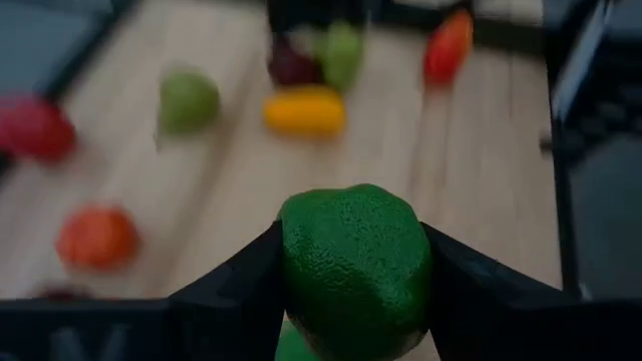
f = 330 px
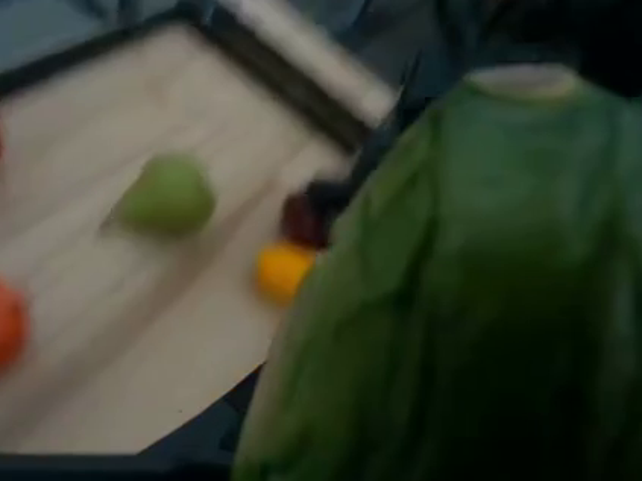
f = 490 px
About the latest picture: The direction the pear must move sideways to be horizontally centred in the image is right.
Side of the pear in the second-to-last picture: left.
